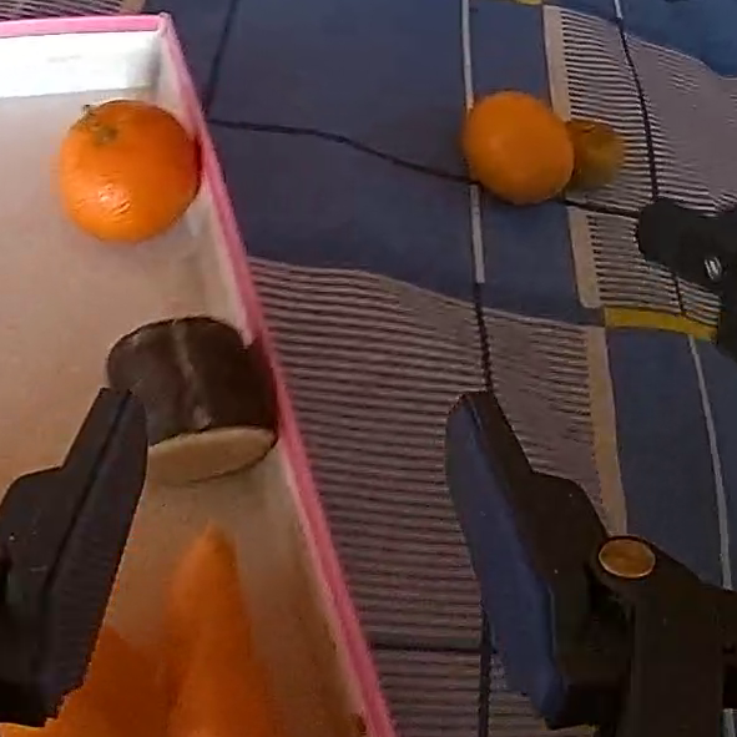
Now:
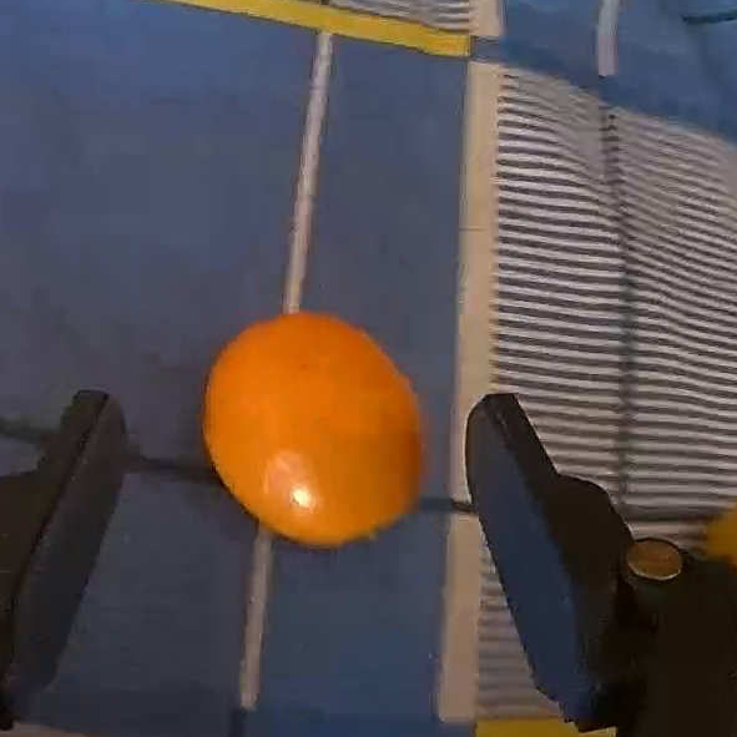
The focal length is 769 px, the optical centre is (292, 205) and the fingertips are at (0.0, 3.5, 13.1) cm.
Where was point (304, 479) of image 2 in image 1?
[518, 167]
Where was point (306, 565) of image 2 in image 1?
[499, 218]
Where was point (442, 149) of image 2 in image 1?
[534, 47]
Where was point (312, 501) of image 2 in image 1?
[521, 178]
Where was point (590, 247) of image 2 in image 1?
[622, 99]
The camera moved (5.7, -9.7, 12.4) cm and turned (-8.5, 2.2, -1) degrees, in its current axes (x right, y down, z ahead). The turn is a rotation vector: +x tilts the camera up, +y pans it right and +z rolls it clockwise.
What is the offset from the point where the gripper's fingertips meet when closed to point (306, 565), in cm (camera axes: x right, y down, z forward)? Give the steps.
Same point in image 1: (499, 218)
Lens distortion: significant, but it mostly cancels in the depth
Without the rotation = (499, 218) rotated by (8.5, -2.2, 1) degrees = (470, 107)
Disparity in y = 107 - 565 = -458 px
Pixels from centre = 107 - 205 = -98 px
Depth = (focal length * move down - pixels from centre * move ahead) / disparity = (769 * (-9.7) - (-98) * 12.4) / (-458) = (-7459.3 - (-1215.2)) / (-458) = -6244.1 / (-458) = 13.6 cm
Right of the camera: about 0.3 cm
Down from the camera: about 6.9 cm
Offset = (right, down, depth) - fingertips = (0.3, 6.9, 13.6) - (0.0, 3.5, 13.1) = (0.3, 3.4, 0.5) cm
Between the fingers? no
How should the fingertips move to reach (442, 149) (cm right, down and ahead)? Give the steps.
Same point in image 1: (534, 47)
Lens distortion: small
Without the rotation = (534, 47) rotated by (8.5, -2.2, 1) degrees = (515, -70)
Disparity in y = -70 - 149 = -219 px
Pixels from centre = -70 - 205 = -275 px
Depth = (focal length * move down - pixels from centre * move ahead) / disparity = (769 * (-9.7) - (-275) * 12.4) / (-219) = (-7459.3 - (-3410)) / (-219) = -4049.3 / (-219) = 18.5 cm
Right of the camera = (x - centre x) * depth / focal length = (442 - 292) * 18.5 / 769 = 3.6 cm
Down from the camera = (y - centre y) * depth / focal length = (149 - 205) * 18.5 / 769 = -1.3 cm
Offset = (right, down, depth) - fingertips = (3.6, -1.3, 18.5) - (0.0, 3.5, 13.1) = (3.6, -4.8, 5.4) cm
Between the fingers? no
